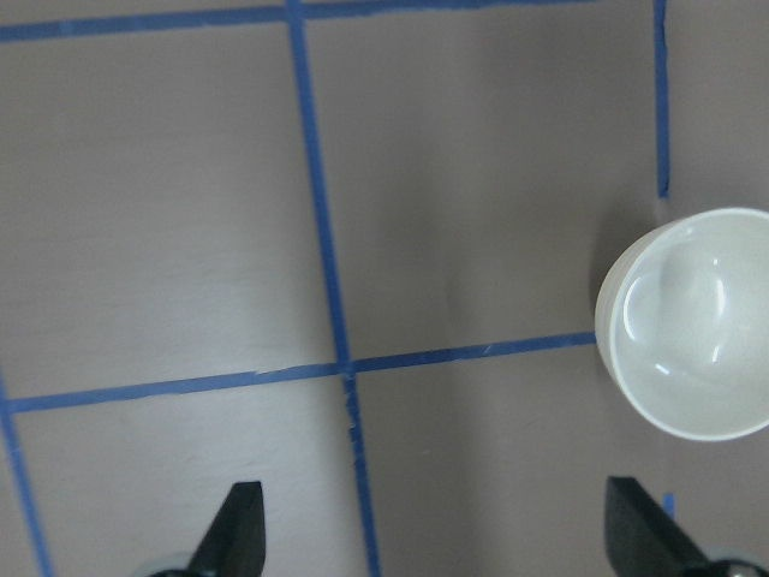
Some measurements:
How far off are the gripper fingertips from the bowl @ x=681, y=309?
My estimate: 12.8 in.
